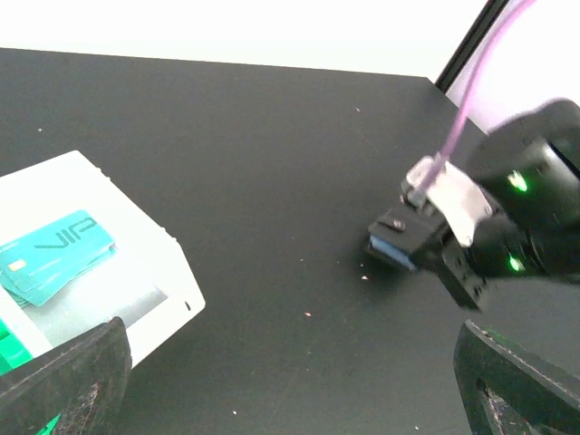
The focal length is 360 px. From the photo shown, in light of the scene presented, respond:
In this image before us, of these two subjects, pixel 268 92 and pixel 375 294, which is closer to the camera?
pixel 375 294

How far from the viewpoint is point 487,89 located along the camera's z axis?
0.840 m

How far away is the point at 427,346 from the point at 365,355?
7.9 cm

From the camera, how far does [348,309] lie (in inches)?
15.42

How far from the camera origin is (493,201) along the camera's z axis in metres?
0.324

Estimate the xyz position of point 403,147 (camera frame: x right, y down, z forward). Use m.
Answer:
(0.205, -0.132, 0.645)

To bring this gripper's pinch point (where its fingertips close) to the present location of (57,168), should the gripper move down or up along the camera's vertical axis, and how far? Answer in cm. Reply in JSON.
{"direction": "up", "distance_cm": 7.9}

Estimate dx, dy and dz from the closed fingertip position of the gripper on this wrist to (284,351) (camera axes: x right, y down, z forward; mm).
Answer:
(-7, 93, 246)

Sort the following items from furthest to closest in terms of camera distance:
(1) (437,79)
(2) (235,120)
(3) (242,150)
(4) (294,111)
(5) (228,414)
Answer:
(1) (437,79) > (4) (294,111) > (2) (235,120) > (3) (242,150) > (5) (228,414)

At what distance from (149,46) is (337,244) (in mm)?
470

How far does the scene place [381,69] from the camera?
84.6cm

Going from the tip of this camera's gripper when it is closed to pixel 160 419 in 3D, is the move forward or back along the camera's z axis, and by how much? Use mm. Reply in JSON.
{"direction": "forward", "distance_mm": 183}

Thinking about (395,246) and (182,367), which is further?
(395,246)

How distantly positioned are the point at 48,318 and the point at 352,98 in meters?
0.619

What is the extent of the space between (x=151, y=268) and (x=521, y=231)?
314 mm

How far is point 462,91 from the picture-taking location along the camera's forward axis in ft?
2.941

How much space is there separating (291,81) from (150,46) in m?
0.255

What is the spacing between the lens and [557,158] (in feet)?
0.668

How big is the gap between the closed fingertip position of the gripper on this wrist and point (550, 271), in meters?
0.247

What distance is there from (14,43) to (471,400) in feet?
2.308

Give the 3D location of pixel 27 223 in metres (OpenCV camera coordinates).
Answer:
(-0.243, 0.003, 0.325)

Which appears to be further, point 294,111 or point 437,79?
point 437,79

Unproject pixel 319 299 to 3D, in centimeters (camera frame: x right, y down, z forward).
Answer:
(3.1, 8.7, 39.0)

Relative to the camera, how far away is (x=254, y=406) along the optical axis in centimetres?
30.4

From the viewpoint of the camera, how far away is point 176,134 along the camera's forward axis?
494 millimetres

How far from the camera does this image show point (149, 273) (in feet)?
1.119

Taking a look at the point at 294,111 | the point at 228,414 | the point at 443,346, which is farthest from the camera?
the point at 294,111
